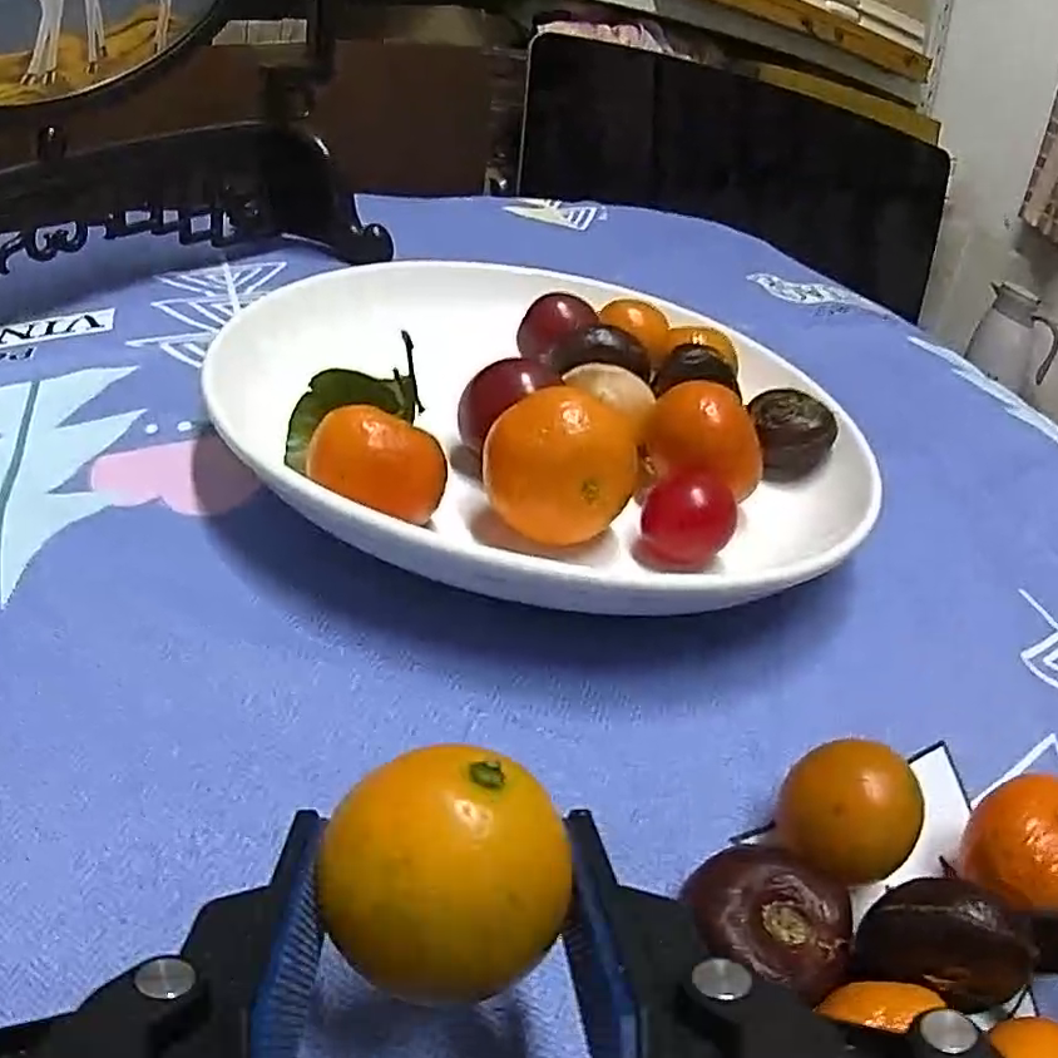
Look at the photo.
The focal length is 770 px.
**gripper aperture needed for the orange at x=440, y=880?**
approximately 3.6 centimetres

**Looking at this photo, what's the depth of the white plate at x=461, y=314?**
approximately 35.2 centimetres

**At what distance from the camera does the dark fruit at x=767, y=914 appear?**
approximately 14.0 centimetres

